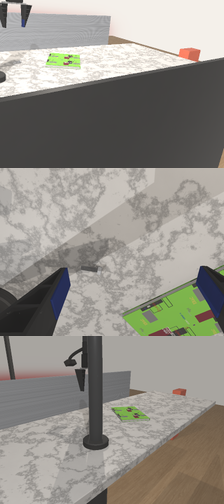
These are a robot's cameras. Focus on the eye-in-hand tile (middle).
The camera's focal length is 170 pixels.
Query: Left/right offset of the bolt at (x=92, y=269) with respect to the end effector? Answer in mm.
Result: left: 54
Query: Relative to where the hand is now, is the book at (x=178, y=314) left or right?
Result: right
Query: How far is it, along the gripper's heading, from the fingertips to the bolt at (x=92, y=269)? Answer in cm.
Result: 12.6
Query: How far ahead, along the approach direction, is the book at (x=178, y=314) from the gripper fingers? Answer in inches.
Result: 4.7
